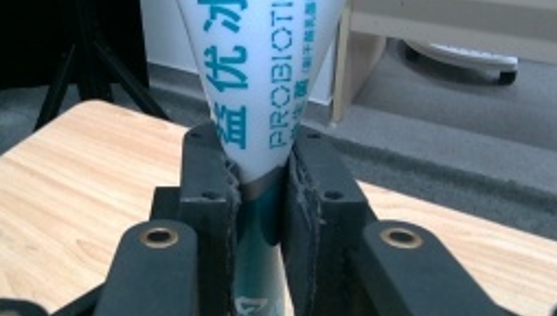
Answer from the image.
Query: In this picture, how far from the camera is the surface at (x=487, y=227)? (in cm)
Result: The surface at (x=487, y=227) sits about 42.0 cm away.
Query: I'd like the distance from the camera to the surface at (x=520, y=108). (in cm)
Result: It's 166.3 cm away.
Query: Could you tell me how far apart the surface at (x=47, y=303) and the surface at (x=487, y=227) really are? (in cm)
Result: I'd say 35.3 cm.
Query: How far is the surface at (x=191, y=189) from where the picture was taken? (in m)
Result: It's roughly 0.078 m from the lens.
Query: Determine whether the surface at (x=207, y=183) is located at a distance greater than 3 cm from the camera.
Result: yes
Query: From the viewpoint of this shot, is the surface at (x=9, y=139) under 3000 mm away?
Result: yes
